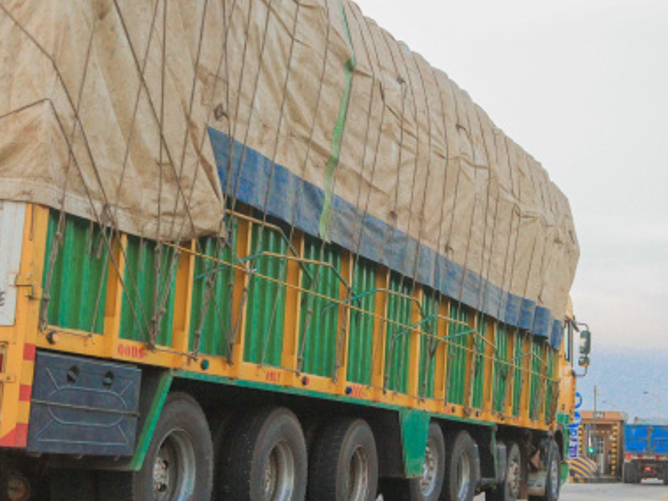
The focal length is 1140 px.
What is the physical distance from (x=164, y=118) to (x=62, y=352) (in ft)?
6.09

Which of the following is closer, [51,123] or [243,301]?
[51,123]

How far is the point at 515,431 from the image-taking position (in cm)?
1736

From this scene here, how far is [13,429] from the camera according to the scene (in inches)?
241

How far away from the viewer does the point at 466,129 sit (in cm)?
1394

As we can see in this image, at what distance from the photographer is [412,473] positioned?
39.6ft

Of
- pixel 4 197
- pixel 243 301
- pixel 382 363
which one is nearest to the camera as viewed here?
pixel 4 197

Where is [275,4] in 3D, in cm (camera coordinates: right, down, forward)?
(-47, -198, 924)

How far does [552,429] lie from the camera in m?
18.6

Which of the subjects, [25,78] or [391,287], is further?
[391,287]

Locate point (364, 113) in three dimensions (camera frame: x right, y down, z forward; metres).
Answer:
(0.29, -1.30, 10.90)

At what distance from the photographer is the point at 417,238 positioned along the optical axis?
1238cm

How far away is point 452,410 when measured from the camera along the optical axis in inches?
546

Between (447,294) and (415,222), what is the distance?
1.47m

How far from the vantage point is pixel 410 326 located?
12.5 meters

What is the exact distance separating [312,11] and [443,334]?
5160 millimetres

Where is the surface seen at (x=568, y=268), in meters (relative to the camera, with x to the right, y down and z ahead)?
(3.79, 0.29, 18.80)

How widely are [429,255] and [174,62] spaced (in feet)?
18.5

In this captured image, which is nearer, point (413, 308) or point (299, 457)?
point (299, 457)

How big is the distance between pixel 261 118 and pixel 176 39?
1455 millimetres

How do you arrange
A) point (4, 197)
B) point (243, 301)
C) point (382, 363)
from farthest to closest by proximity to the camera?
point (382, 363), point (243, 301), point (4, 197)

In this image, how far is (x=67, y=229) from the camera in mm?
6736

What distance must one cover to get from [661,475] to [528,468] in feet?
93.7
